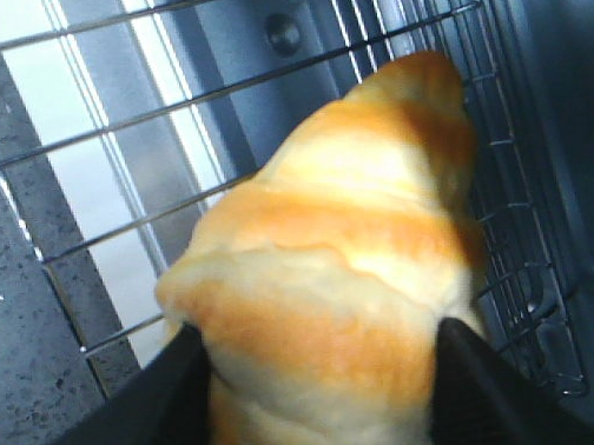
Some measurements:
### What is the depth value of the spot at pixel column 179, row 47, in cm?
17.9

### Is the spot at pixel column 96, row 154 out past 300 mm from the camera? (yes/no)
no

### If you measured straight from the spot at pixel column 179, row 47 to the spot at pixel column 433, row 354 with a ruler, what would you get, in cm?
12.3

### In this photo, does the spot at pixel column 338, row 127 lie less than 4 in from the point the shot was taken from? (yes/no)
no

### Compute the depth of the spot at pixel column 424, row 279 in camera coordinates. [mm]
106

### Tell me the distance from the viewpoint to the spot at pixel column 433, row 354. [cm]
10.6

